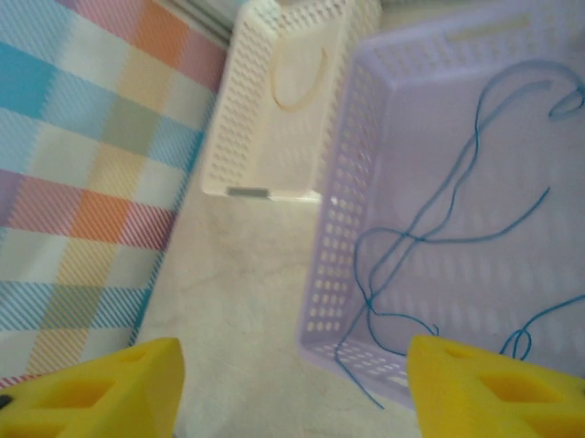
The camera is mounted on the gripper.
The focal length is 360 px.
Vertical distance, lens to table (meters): 0.37
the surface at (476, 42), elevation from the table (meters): 0.05
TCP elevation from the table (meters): 0.30
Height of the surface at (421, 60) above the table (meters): 0.04
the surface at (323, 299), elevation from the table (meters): 0.06
